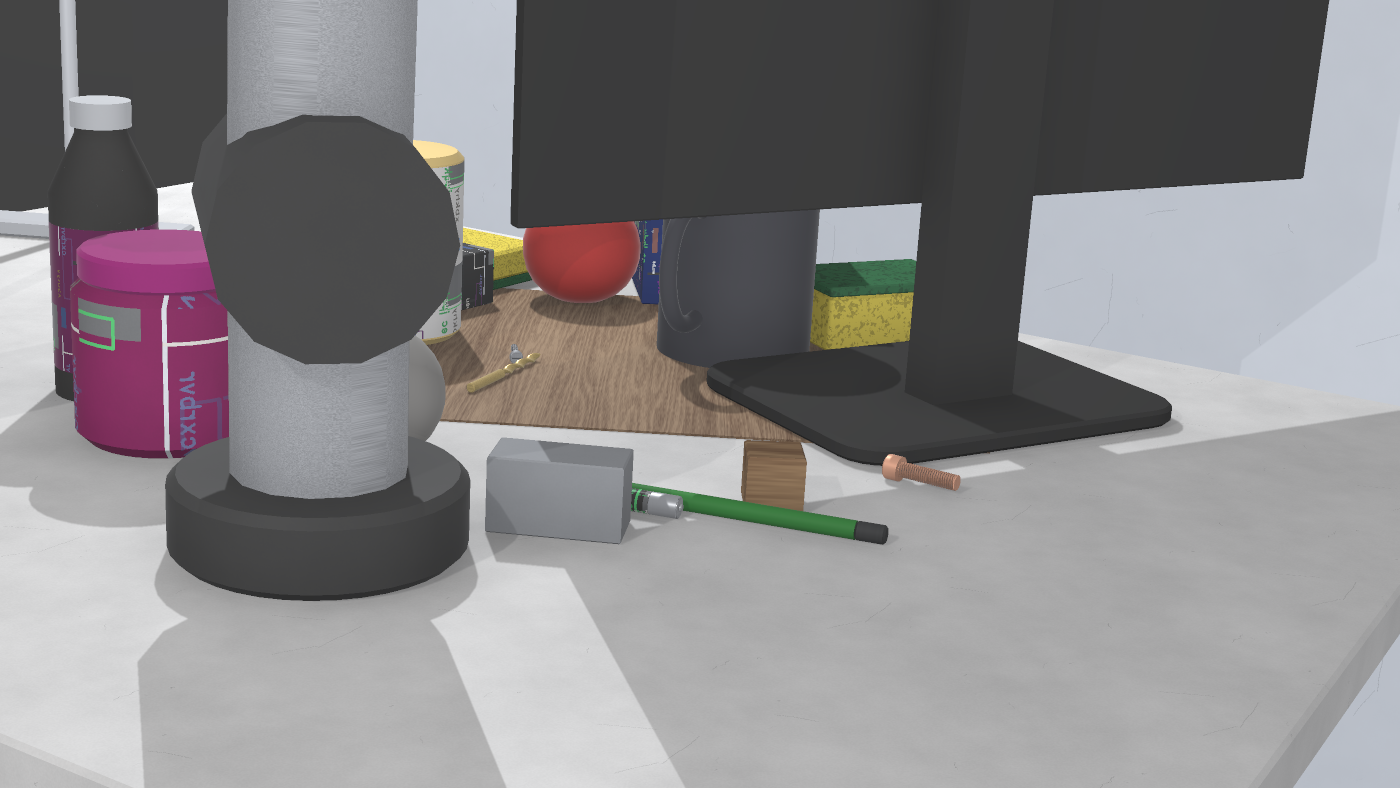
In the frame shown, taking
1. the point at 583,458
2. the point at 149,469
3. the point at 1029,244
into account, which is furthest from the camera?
the point at 1029,244

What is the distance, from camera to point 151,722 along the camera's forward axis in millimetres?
663

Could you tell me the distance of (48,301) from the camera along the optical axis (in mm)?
1188

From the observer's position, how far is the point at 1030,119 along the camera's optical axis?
1.022 meters

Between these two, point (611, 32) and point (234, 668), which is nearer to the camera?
point (234, 668)

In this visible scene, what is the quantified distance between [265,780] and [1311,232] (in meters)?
0.947

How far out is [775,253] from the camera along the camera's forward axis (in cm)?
110.6

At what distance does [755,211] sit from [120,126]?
0.321 metres

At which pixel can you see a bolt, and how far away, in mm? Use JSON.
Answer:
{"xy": [918, 473], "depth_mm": 942}

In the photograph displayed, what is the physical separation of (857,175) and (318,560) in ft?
1.250

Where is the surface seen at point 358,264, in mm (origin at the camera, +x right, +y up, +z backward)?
(-130, 49, -743)

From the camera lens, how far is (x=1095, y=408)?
1053mm

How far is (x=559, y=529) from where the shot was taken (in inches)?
33.43

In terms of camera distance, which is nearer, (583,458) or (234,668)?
(234,668)

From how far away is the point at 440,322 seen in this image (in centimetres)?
113.5

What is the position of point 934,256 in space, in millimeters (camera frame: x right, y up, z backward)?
(124, 73, -1027)

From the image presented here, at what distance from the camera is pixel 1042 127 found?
1.063 m

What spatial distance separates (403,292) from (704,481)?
233 millimetres
